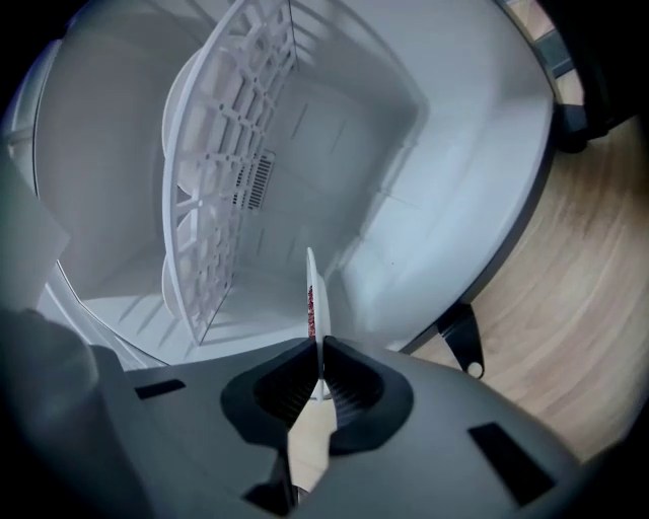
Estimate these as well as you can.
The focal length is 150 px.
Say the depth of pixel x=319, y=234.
26.8 cm.
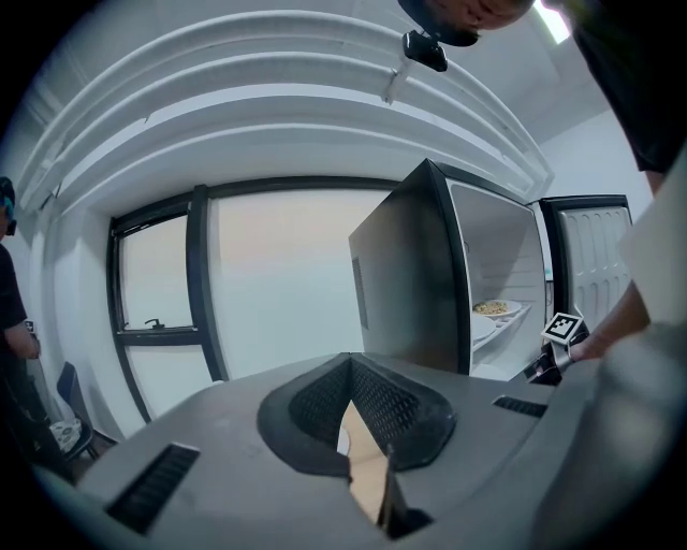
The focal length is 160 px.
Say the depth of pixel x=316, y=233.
95.3 cm.
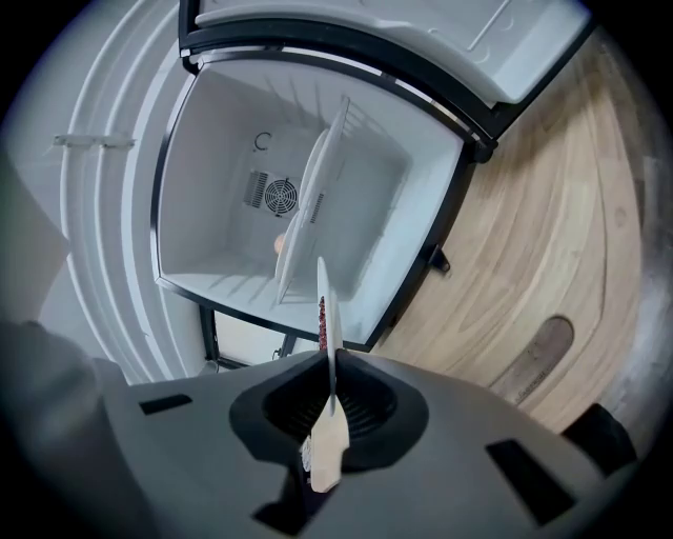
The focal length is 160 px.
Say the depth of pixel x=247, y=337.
134.9 cm.
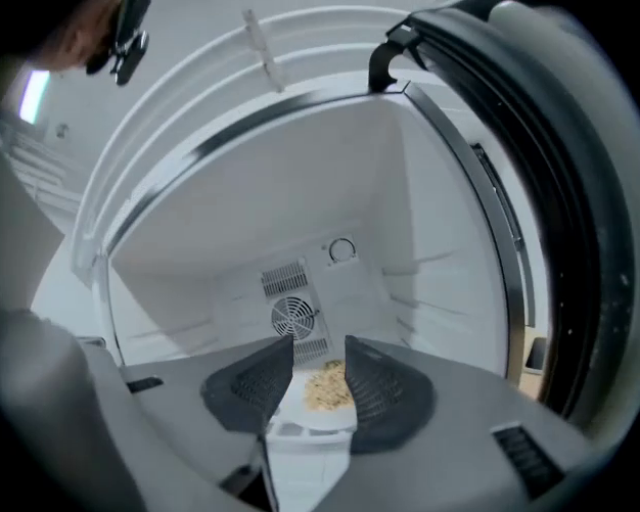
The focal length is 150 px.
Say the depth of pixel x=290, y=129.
8.3 cm.
